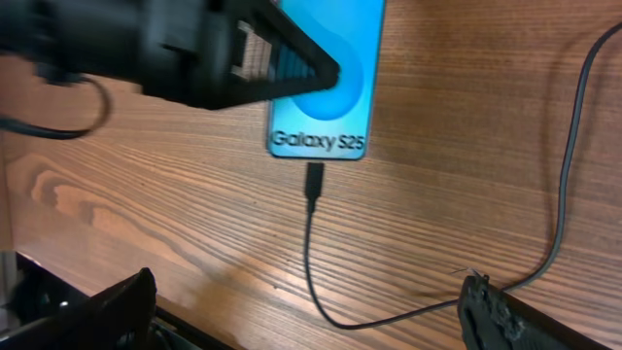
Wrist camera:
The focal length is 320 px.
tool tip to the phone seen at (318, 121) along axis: 11.7 centimetres
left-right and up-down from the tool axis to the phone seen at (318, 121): right: 0.6 centimetres / up: 2.1 centimetres
